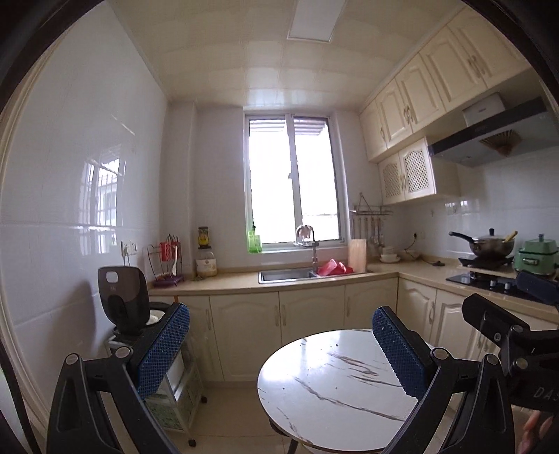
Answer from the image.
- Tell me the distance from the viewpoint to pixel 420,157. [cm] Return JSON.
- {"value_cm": 133.5}
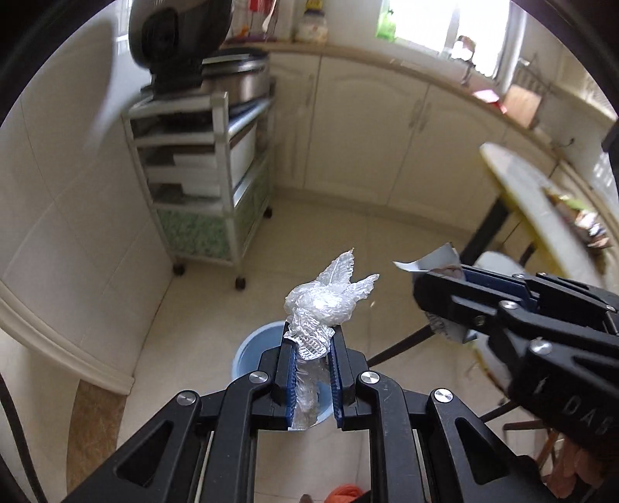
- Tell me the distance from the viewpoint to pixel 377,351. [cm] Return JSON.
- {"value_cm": 79.7}
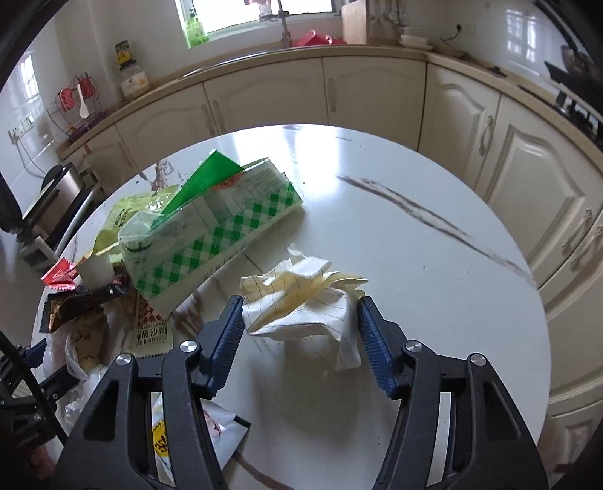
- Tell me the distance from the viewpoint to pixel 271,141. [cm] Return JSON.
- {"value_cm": 27.9}
